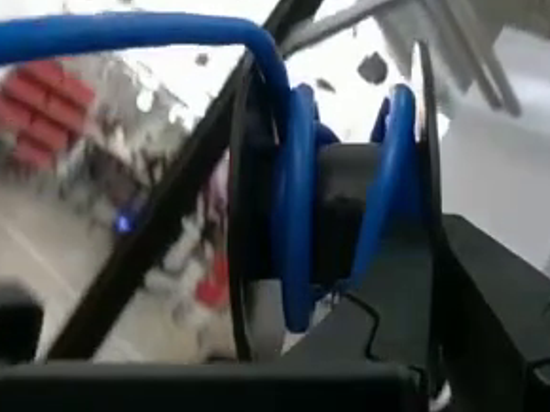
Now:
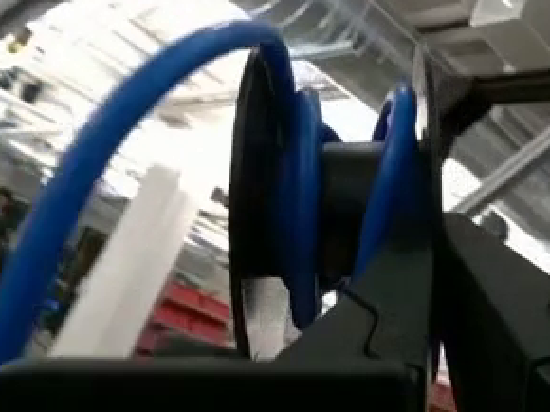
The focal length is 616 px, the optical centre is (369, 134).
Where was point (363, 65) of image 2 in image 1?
out of view
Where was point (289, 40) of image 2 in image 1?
out of view
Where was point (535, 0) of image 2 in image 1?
out of view
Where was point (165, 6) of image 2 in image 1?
out of view
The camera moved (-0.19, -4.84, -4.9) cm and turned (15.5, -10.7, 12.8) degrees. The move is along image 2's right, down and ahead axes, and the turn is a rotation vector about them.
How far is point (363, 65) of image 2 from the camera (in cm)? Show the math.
Match in image 1: out of view, so can't triangulate
Depth ~ 307.0 cm
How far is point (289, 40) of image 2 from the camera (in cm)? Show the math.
Match in image 1: out of view, so can't triangulate
Depth ~ 296.6 cm
